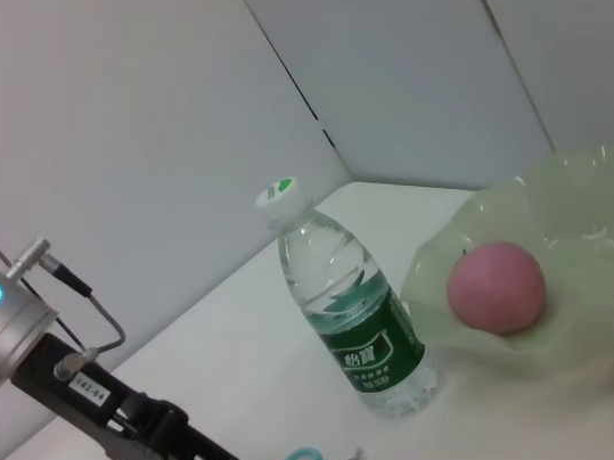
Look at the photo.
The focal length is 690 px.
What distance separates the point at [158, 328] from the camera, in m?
0.865

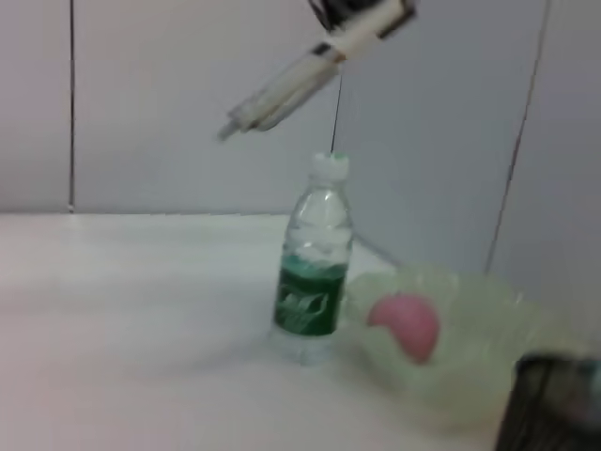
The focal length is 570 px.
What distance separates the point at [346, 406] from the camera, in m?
0.450

